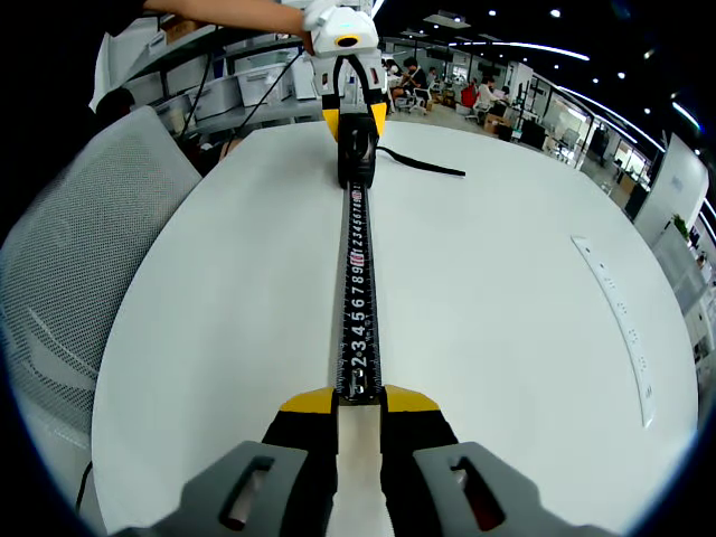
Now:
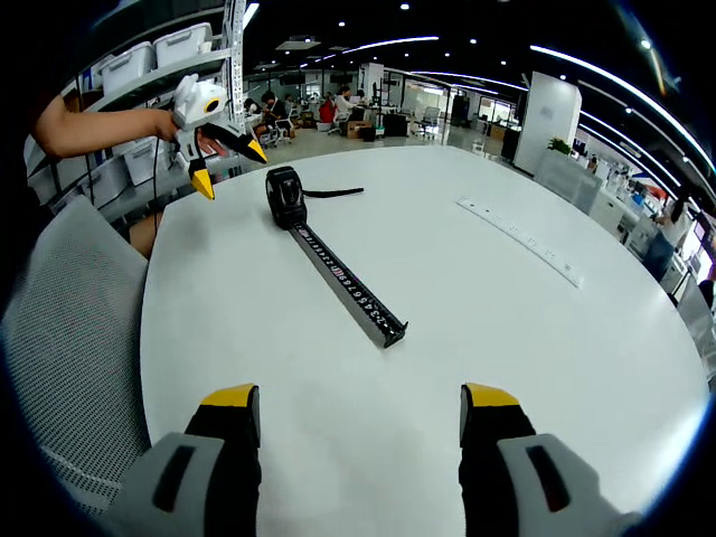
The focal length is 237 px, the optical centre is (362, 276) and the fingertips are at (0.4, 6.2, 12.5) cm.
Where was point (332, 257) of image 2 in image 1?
[366, 238]
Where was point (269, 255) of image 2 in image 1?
[304, 209]
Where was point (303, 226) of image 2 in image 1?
[362, 188]
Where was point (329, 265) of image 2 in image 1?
[353, 246]
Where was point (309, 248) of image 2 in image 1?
[347, 216]
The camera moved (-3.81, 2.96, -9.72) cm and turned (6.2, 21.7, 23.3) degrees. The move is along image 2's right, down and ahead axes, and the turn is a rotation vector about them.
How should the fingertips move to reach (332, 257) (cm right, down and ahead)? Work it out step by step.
Same point in image 1: (366, 238)
Lens distortion: small
Corrected for the turn = (366, 238) rotated by (-6.2, -21.7, -23.3) degrees = (264, 282)
Disparity in x = 264 − 332 = -68 px
Pixels from centre = 264 − 362 = -98 px
Depth = (focal length × move right − pixels from centre × move ahead) ÷ disparity = (237 × (-3.81) − (-98) × (-9.72)) ÷ (-68) = (-902.97 − 952.56) ÷ (-68) = -1855.53 ÷ (-68) = 27.3 cm
Right of the camera = (x − centre x) × depth ÷ focal length = (332 − 362) × 27.3 ÷ 237 = -3.5 cm
Down from the camera = (y − centre y) × depth ÷ focal length = (257 − 276) × 27.3 ÷ 237 = -2.2 cm
Offset = (right, down, depth) − fingertips = (-3.5, -2.2, 27.3) − (0.4, 6.2, 12.5) = (-3.9, -8.4, 14.8) cm
Between the fingers? no
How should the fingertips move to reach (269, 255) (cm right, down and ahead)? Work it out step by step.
Same point in image 1: (304, 209)
Lens distortion: small
Corrected for the turn = (304, 209) rotated by (-6.2, -21.7, -23.3) degrees = (176, 278)
Disparity in x = 176 − 269 = -93 px
Pixels from centre = 176 − 362 = -186 px
Depth = (focal length × move right − pixels from centre × move ahead) ÷ disparity = (237 × (-3.81) − (-186) × (-9.72)) ÷ (-93) = (-902.97 − 1807.92) ÷ (-93) = -2710.89 ÷ (-93) = 29.1 cm
Right of the camera ≈ -12.1 cm
Down from the camera ≈ -2.8 cm
Offset = (right, down, depth) − fingertips = (-12.1, -2.8, 29.1) − (0.4, 6.2, 12.5) = (-12.5, -9.0, 16.6) cm
Between the fingers? no
